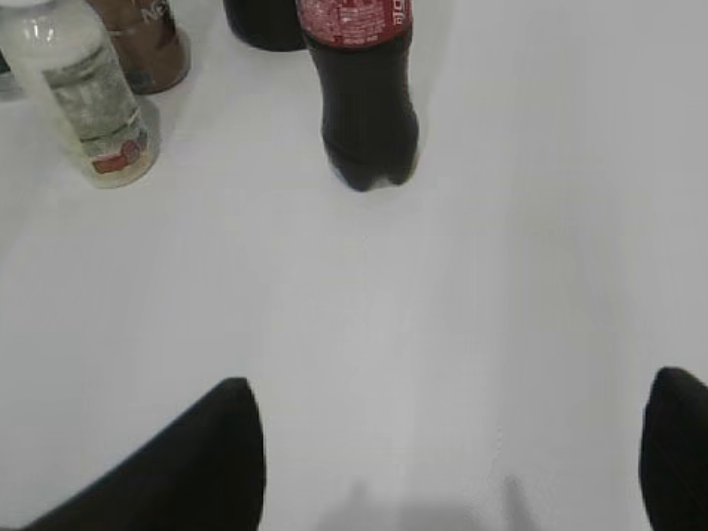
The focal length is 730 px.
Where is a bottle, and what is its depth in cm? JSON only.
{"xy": [55, 46], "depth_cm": 37.3}
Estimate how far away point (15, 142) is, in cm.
47.9
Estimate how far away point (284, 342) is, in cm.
39.6
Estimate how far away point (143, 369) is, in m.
0.39
